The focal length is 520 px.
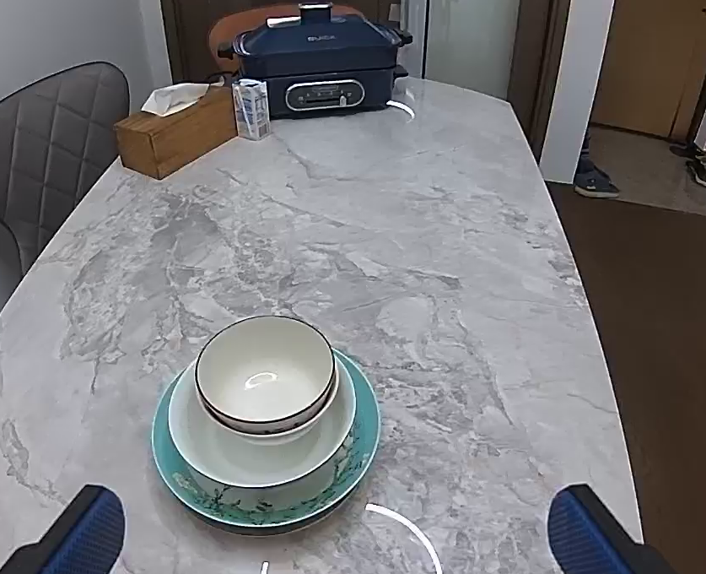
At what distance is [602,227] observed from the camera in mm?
2162

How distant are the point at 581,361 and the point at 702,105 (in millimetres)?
3382

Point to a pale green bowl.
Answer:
[249, 457]

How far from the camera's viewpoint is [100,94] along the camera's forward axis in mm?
1111

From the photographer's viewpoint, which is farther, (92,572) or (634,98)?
(634,98)

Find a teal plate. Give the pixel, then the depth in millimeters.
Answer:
[266, 507], 389 millimeters

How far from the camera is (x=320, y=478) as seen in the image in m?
0.400

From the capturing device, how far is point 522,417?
19.53 inches

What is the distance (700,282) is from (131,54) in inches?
101.45

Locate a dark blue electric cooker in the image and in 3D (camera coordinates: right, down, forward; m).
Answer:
[320, 64], at (-0.058, -0.429, 0.935)

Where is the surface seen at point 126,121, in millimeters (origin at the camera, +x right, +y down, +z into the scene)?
(-402, -306, 842)

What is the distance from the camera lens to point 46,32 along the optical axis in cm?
122.1

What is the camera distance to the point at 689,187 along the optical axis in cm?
249.1

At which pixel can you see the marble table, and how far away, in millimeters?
(333, 229), 715 millimeters

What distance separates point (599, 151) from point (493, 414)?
2.634 meters

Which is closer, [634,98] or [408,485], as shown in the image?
[408,485]

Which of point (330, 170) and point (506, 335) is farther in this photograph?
point (330, 170)

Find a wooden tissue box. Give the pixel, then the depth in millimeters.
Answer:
[177,132], 834 millimeters

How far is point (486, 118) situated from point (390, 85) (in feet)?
0.664

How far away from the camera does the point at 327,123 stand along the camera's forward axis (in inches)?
37.35

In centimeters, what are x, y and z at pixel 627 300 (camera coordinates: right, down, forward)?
(109.3, 3.3, 186.0)

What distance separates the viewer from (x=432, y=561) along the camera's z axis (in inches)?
15.33

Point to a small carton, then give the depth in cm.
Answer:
[253, 108], 89.7 cm
